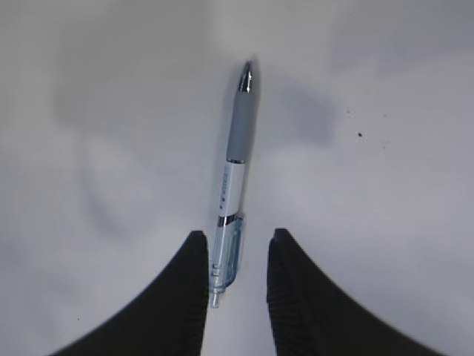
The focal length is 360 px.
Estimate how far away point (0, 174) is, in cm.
25.0
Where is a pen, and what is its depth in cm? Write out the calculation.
Pixel: (224, 257)
Edge pixels: (217, 306), (252, 65)
Size in pixels = √((252 − 217)² + (306 − 65)²) = 244 px
Real size ≈ 15.2 cm
Distance = focal length × real size / size in pixels = 360 × 15.2 / 244 = 22.4 cm
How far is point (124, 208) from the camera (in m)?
0.237
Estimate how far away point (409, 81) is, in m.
0.190
